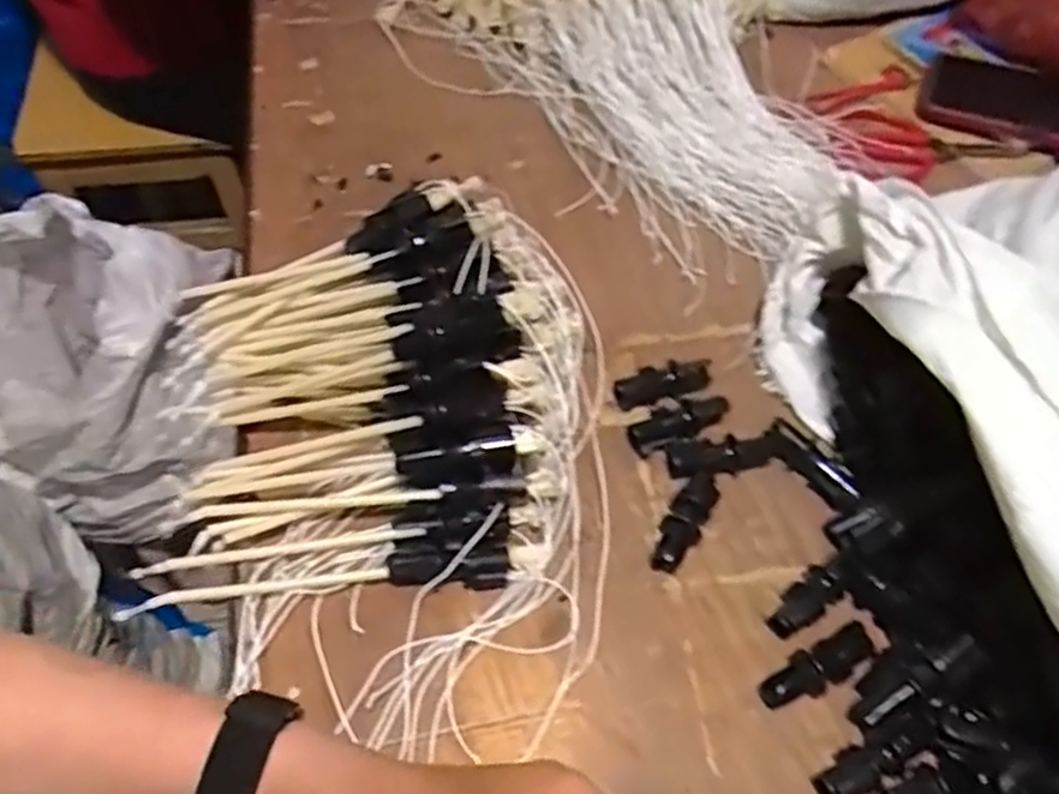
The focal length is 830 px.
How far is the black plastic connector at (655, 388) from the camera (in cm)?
54.7
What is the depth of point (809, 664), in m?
0.443
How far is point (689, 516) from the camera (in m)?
0.484
